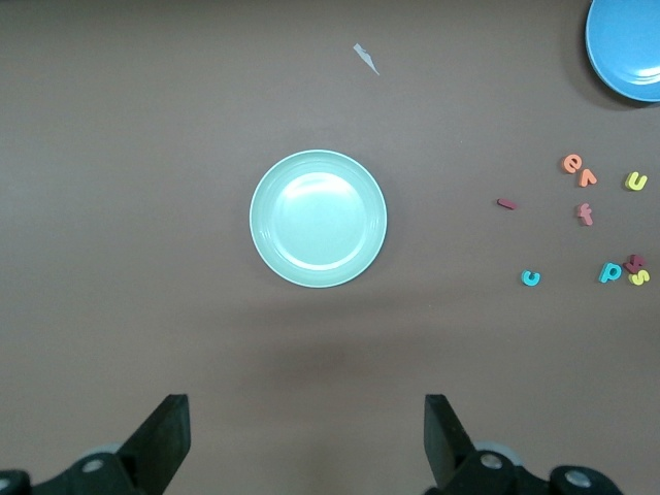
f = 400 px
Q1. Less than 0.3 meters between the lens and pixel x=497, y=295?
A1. no

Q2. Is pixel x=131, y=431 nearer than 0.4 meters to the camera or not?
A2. no

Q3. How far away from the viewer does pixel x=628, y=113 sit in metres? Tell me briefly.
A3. That's 0.577 meters.

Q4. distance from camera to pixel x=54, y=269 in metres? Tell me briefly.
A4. Its depth is about 0.610 meters.

